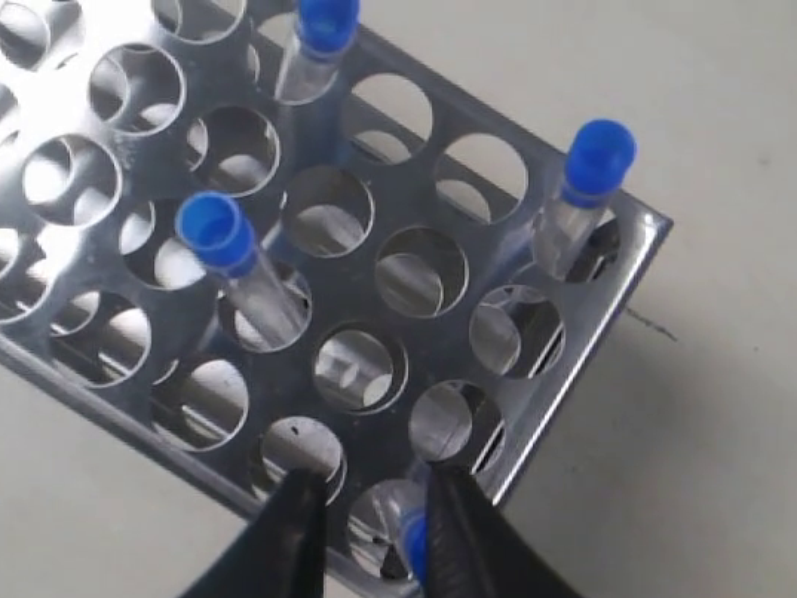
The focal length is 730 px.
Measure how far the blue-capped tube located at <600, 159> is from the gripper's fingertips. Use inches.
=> 2.9 in
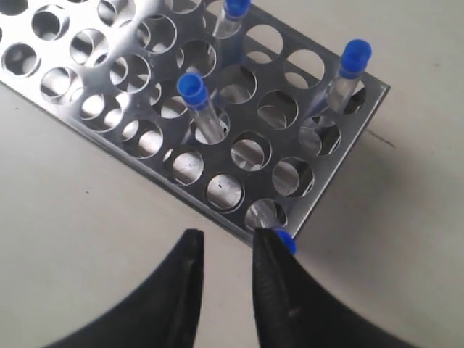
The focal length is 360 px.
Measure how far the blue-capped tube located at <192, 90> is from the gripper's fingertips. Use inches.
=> 2.9 in
